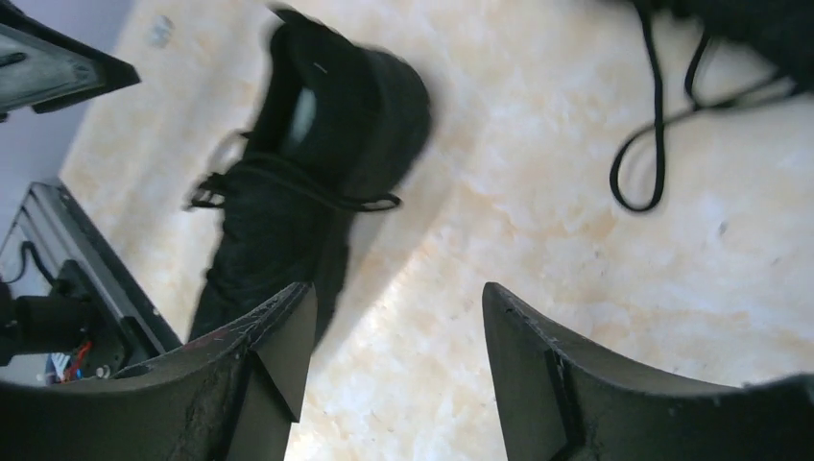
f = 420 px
Euclidean distance to the shoe at 337,136 from fingertips = 129 millimeters.
